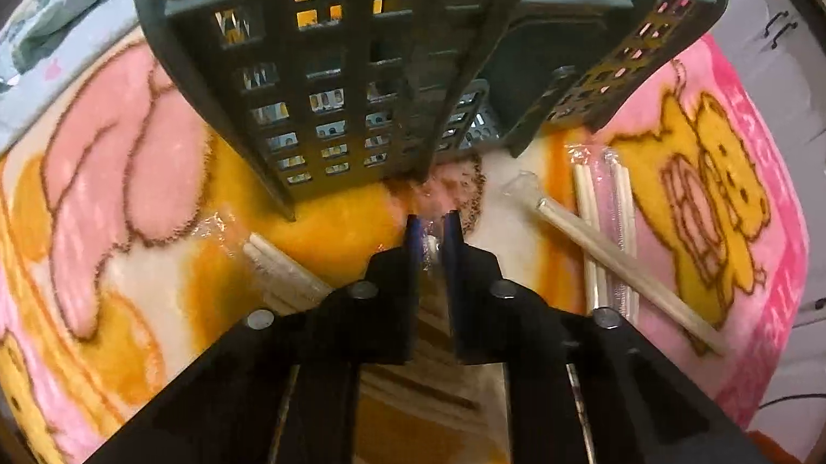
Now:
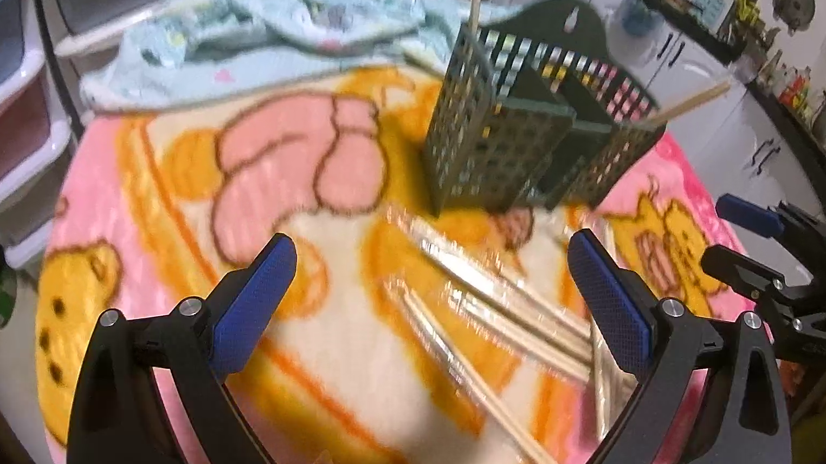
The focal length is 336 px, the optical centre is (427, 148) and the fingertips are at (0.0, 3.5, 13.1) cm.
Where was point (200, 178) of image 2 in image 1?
[38, 229]
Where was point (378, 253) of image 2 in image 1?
[208, 300]
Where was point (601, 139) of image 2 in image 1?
[609, 22]
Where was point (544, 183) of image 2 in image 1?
[504, 109]
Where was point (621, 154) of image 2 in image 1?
[645, 45]
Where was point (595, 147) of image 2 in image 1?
[598, 39]
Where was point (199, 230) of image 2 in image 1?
[48, 301]
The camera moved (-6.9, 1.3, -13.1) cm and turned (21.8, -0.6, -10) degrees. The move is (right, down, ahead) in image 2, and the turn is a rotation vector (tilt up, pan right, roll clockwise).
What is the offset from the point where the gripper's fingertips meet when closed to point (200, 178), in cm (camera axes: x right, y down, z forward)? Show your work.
Match in image 1: (38, 229)
Lens distortion: too large to triangulate
Depth by eye ≈ 19.9 cm
Right of the camera ≈ -16.2 cm
Down from the camera ≈ 2.2 cm
From the fingertips = (right, down, depth) - fingertips = (-16.2, 2.2, 19.9) - (0.0, 3.5, 13.1) = (-16.2, -1.3, 6.8) cm
Would closing now pinch that exact spot? no
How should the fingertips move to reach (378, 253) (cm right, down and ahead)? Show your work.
Match in image 1: (208, 300)
Lens distortion: too large to triangulate
Depth by eye ≈ 20.7 cm
Right of the camera ≈ -3.2 cm
Down from the camera ≈ 6.8 cm
From the fingertips = (right, down, depth) - fingertips = (-3.2, 6.8, 20.7) - (0.0, 3.5, 13.1) = (-3.2, 3.3, 7.6) cm
Would closing now pinch that exact spot? no
